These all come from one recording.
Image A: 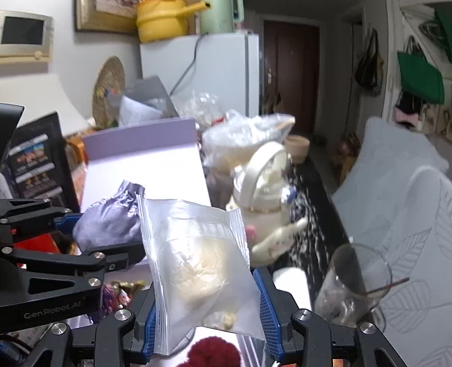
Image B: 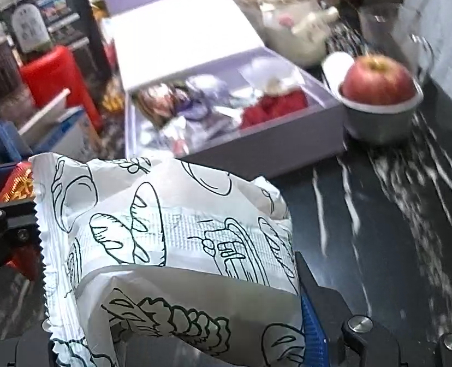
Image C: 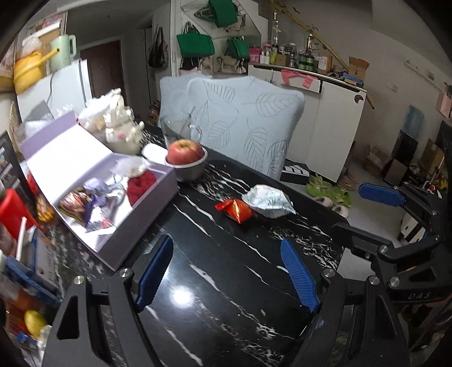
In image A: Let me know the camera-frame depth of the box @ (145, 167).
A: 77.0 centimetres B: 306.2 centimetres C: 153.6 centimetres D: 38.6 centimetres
D: 38.6 centimetres

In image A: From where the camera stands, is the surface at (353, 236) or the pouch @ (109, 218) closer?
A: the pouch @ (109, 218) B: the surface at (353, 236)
A: the pouch @ (109, 218)

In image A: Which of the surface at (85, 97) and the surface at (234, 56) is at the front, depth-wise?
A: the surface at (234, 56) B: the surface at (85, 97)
B: the surface at (85, 97)

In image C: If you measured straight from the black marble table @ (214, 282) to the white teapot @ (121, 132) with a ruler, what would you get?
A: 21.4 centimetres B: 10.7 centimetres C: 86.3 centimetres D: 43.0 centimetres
D: 43.0 centimetres

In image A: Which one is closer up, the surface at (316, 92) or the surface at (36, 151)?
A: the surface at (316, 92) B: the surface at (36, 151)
B: the surface at (36, 151)

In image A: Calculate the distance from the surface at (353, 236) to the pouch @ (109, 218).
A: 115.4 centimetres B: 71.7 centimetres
B: 71.7 centimetres

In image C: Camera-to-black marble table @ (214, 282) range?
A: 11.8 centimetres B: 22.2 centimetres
B: 22.2 centimetres

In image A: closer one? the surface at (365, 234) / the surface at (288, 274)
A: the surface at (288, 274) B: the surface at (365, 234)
A: the surface at (288, 274)

